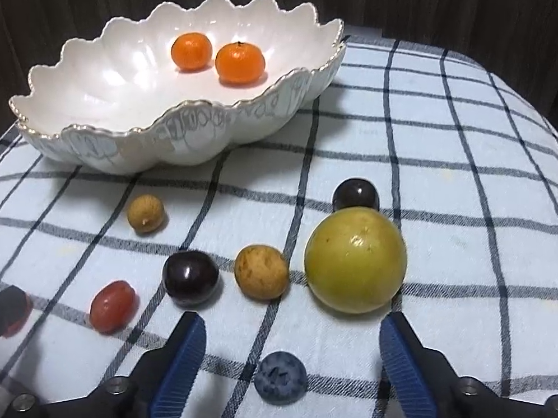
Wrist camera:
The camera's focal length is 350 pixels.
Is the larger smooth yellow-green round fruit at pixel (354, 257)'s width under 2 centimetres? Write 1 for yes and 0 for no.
0
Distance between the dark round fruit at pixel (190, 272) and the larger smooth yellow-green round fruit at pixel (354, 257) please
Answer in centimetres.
Estimated: 7.5 centimetres.
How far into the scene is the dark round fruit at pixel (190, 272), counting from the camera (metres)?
0.155 metres.
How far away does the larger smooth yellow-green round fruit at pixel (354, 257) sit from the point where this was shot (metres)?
Around 0.138 metres.
